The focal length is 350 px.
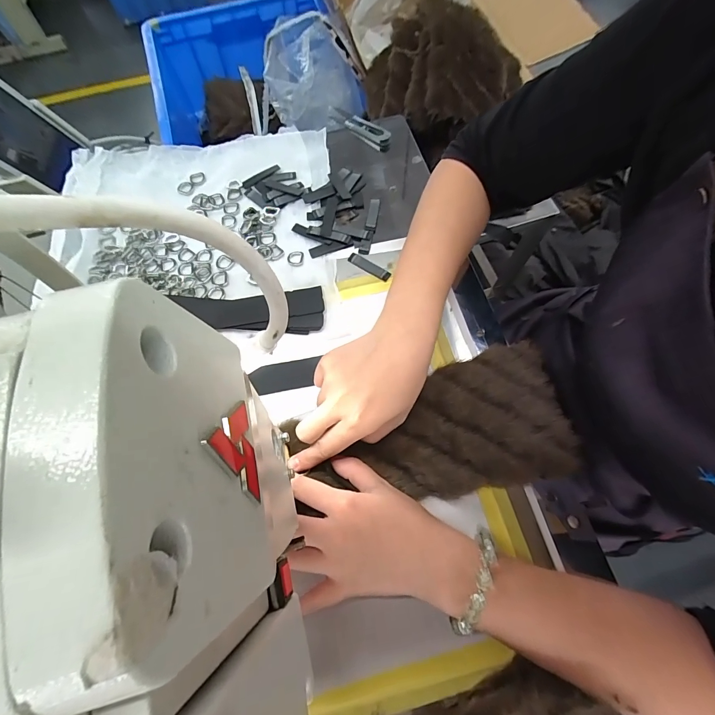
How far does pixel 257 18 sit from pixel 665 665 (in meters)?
1.11

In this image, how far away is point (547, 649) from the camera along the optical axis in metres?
0.22

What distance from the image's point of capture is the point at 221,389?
12.7 cm

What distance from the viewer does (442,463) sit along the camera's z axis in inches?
11.82

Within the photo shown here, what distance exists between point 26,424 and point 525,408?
325 millimetres

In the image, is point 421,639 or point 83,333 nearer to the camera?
point 83,333

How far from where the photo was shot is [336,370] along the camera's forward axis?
0.915ft

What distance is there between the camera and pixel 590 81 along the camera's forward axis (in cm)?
23.2

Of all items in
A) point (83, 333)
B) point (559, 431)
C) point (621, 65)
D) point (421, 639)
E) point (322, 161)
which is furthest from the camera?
point (322, 161)

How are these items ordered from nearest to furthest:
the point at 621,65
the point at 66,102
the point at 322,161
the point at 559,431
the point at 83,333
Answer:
the point at 83,333, the point at 621,65, the point at 559,431, the point at 322,161, the point at 66,102

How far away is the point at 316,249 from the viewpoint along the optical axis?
39.3 cm

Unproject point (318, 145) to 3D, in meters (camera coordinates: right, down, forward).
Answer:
(-0.050, -0.271, 0.451)

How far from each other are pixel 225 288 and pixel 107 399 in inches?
13.04

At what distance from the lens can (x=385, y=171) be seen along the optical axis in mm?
444

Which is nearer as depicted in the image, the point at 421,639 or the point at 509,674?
the point at 509,674

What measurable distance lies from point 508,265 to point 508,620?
953mm

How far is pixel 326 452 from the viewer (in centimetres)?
28.5

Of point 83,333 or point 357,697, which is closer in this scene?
point 83,333

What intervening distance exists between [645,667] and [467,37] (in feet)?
2.30

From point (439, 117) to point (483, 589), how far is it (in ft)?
1.81

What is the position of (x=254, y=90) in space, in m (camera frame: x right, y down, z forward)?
(-0.214, -0.553, 0.729)

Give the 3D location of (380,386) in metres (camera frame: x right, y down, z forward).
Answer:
(0.018, 0.022, 0.269)

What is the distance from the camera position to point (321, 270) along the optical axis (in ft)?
1.25
